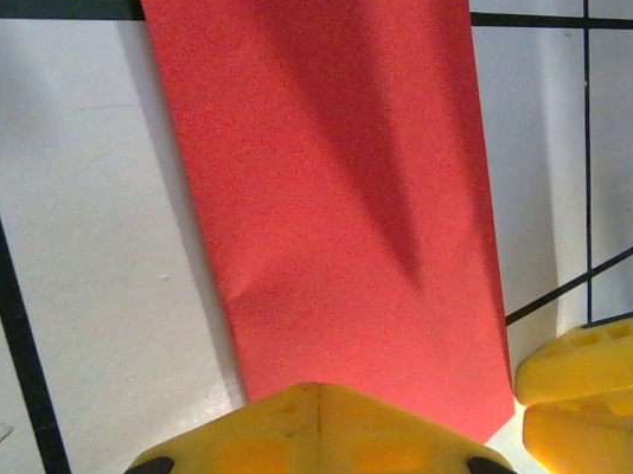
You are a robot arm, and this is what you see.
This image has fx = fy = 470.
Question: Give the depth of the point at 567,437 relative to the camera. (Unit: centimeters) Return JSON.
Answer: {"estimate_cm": 13.6}

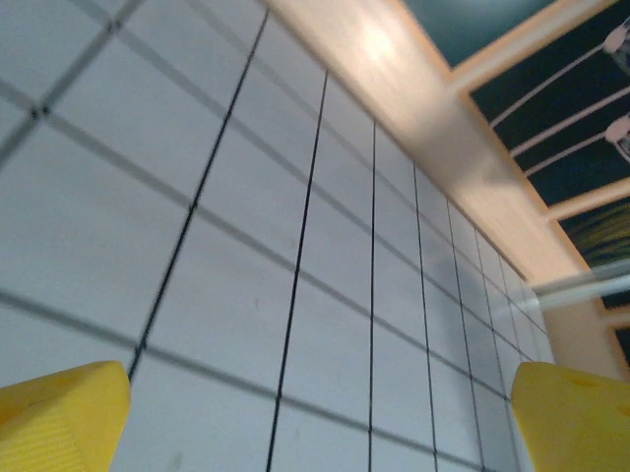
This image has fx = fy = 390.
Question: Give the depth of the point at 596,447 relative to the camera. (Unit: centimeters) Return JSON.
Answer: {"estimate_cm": 6.8}

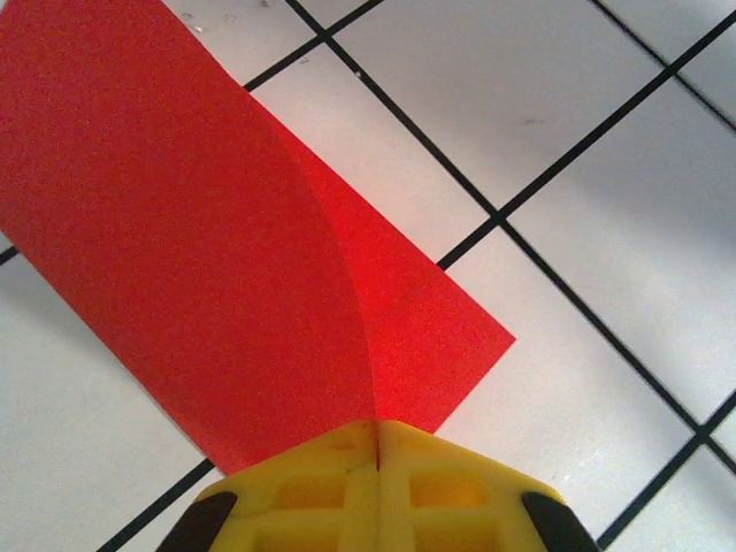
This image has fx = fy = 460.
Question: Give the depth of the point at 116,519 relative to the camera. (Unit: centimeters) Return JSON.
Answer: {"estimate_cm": 13.9}

